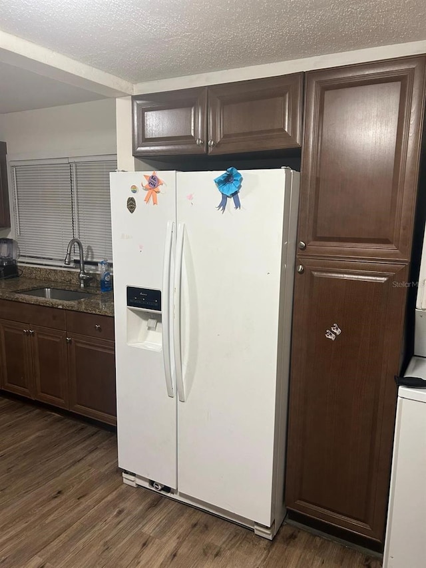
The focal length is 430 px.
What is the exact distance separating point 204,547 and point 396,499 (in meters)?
0.93

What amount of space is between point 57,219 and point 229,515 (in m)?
2.79

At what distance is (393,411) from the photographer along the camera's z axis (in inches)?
74.1

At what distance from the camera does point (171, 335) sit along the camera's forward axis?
7.05 ft

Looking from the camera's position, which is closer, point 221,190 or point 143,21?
point 143,21

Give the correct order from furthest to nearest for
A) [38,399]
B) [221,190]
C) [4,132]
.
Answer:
[4,132]
[38,399]
[221,190]

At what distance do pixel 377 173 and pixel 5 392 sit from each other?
3.31 metres

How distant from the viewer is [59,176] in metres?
3.71

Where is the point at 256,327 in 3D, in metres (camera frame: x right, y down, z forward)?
(0.20, 0.20, 1.98)

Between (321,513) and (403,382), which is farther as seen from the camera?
(321,513)

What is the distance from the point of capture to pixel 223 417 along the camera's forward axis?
83.8 inches

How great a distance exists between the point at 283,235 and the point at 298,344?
0.54 metres

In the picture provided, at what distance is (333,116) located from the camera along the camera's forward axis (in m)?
1.85

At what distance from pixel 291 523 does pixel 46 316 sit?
6.85 feet

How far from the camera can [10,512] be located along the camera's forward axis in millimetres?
2285

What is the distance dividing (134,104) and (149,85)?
0.15 metres

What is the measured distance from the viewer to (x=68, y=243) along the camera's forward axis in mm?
3703

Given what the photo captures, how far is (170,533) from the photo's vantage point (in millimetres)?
2158

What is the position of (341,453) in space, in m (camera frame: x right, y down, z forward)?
(0.61, 0.80, 2.02)

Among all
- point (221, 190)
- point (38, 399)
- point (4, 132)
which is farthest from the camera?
point (4, 132)

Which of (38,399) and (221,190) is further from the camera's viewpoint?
(38,399)

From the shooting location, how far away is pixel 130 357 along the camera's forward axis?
2.36 metres

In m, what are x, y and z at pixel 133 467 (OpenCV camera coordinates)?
(-0.46, 1.06, 2.48)
